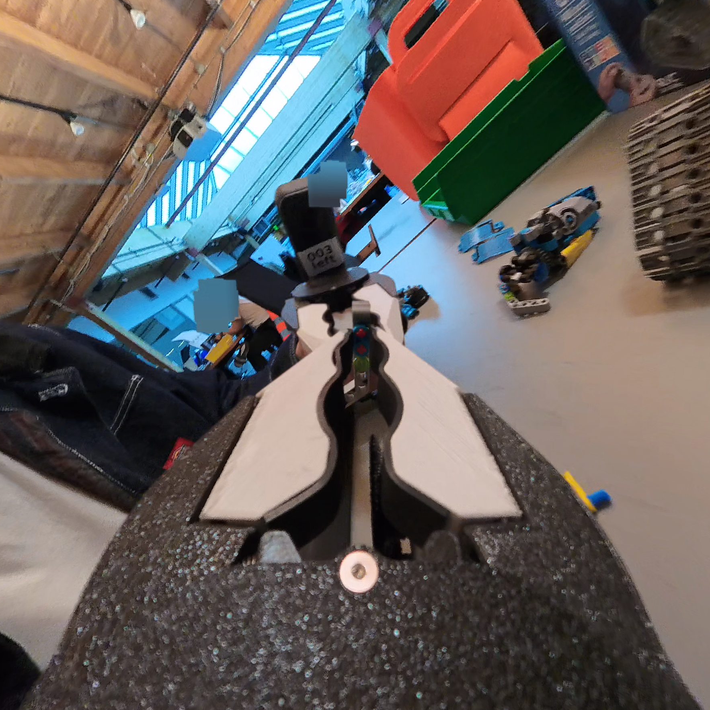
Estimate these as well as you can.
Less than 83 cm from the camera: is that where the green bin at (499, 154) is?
yes
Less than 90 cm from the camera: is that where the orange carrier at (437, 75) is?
yes
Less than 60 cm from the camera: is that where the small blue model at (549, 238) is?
yes
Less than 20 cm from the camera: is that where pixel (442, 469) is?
yes
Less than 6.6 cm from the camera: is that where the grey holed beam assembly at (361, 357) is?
no
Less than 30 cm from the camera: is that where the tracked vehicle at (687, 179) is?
yes
